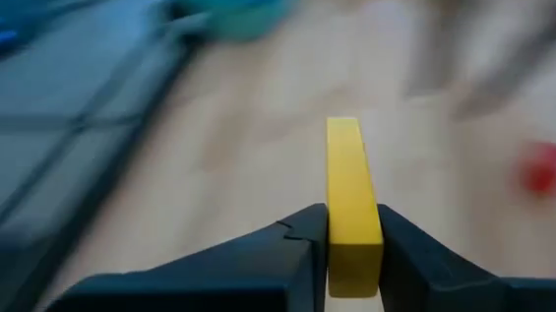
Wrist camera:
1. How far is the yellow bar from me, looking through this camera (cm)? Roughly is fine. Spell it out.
nine centimetres
